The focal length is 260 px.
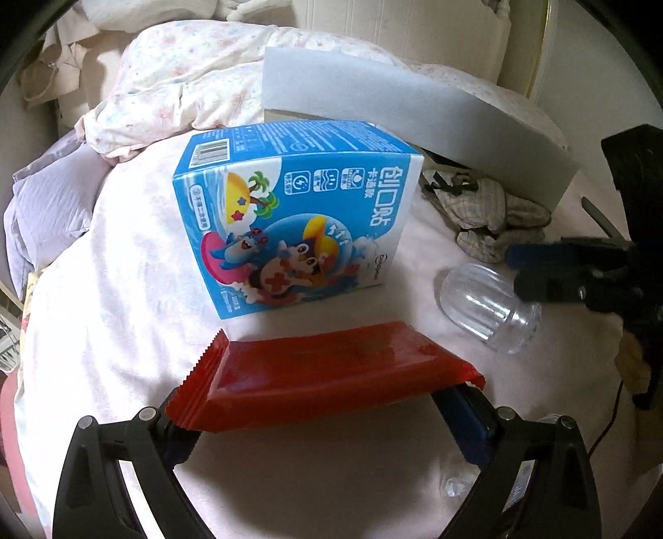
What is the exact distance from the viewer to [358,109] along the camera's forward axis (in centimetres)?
16.8

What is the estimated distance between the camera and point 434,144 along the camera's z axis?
6.85 inches

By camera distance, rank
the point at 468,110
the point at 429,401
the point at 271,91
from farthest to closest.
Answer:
the point at 271,91 → the point at 468,110 → the point at 429,401

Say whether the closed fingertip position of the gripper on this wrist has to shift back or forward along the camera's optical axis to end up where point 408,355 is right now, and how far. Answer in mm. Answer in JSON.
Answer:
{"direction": "back", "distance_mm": 43}

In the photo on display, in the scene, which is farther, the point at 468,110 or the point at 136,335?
the point at 468,110

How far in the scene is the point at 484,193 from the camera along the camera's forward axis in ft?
0.54

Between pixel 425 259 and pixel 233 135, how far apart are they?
0.14 metres

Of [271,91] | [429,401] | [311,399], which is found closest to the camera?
[311,399]

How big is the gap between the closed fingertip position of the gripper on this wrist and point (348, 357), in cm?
4.0

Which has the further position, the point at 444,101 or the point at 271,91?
the point at 271,91

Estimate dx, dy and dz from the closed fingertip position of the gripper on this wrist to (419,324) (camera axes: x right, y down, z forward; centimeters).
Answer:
(5.3, -1.3, 0.9)

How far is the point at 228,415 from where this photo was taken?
2.42 inches

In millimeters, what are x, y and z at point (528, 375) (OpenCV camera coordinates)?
(128, 56, 118)

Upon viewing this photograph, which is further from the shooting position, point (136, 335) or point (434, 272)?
point (434, 272)

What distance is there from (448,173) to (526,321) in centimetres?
14.4

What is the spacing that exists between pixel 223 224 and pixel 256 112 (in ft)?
0.90

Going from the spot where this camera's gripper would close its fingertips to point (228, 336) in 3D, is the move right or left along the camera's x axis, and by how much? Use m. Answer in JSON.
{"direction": "left", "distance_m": 0.052}

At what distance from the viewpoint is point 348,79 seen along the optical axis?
0.15 metres

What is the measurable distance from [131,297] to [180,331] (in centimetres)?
5.0

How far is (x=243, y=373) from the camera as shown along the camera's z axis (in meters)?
0.08

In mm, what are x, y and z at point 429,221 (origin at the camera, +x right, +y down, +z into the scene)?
(84, -55, 194)

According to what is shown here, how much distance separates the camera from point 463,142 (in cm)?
16.4

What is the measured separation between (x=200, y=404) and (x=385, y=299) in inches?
4.48

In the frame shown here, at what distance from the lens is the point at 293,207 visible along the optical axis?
9.4 cm

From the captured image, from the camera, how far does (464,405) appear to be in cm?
7.2

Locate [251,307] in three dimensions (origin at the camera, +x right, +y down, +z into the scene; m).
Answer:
(-0.040, 0.011, 0.131)

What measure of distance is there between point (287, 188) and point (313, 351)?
0.07m
